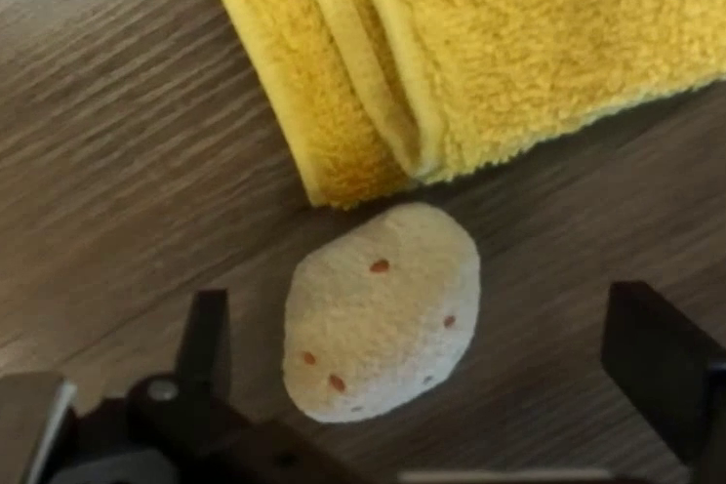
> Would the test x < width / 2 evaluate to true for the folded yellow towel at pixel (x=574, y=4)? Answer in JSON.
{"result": "no"}
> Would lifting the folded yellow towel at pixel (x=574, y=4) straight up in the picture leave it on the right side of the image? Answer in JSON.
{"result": "yes"}
